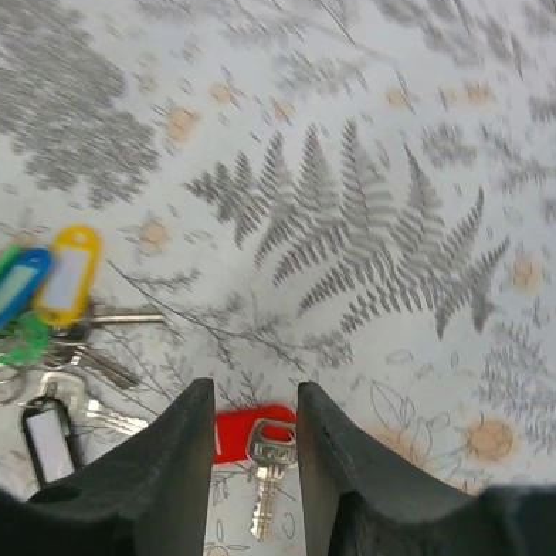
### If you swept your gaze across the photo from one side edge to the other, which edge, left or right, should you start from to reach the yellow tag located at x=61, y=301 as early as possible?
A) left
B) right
A

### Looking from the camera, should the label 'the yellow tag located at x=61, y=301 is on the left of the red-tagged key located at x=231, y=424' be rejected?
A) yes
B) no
B

